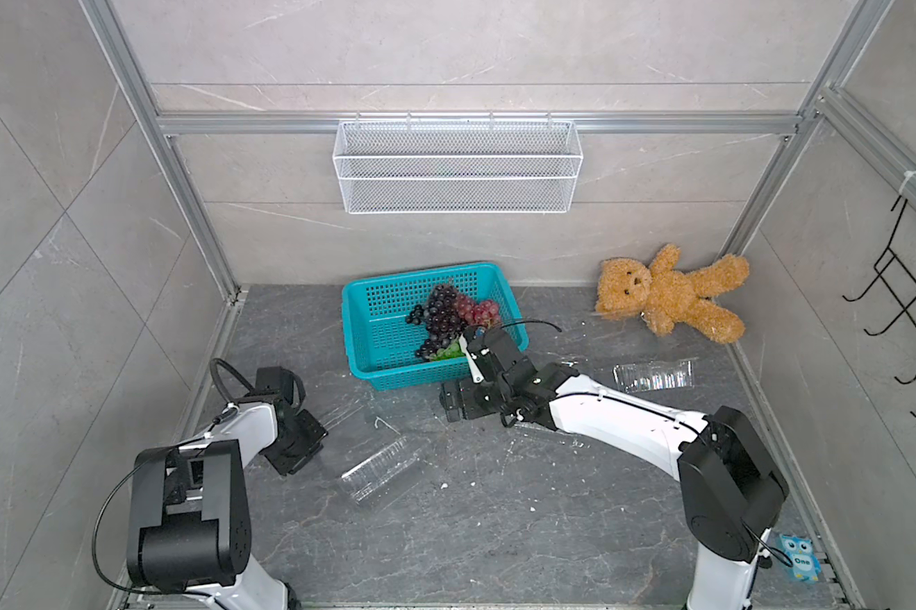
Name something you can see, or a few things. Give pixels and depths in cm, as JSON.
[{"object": "white wire mesh shelf", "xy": [539, 173], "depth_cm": 90.1}, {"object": "brown teddy bear", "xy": [628, 289], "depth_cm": 111.3}]
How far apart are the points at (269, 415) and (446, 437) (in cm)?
39.6
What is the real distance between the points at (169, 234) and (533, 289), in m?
0.804
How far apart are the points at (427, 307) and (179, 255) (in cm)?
52.9
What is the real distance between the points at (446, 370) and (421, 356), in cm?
9.4
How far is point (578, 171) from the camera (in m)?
0.888
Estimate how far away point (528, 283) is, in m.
1.263
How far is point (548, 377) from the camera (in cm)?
66.5
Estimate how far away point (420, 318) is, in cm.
114.2
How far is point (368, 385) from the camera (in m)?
1.055
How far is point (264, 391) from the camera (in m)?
0.775
